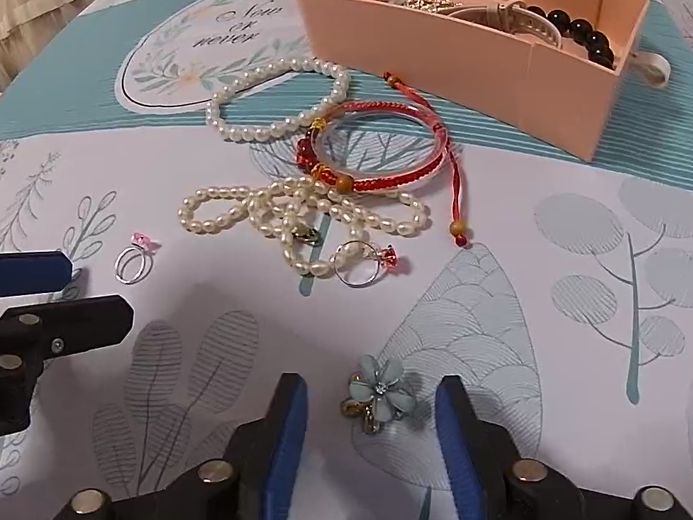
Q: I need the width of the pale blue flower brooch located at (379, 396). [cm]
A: I'd say 2.2 centimeters.
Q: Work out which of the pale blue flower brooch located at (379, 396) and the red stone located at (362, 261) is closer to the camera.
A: That's the pale blue flower brooch.
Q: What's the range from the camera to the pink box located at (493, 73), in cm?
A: Roughly 16.9 centimeters from the viewpoint.
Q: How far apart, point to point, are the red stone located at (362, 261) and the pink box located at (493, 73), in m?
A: Looks like 0.101 meters.
